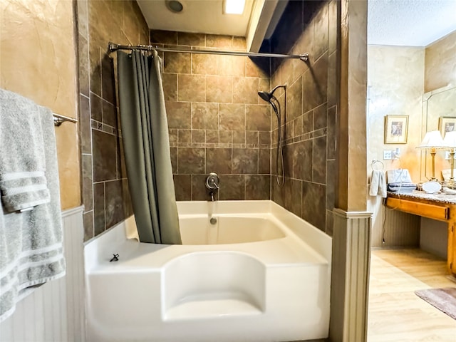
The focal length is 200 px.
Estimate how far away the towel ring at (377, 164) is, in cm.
266.0
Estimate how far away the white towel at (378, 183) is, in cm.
258.2
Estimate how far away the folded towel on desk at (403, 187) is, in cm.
254.1
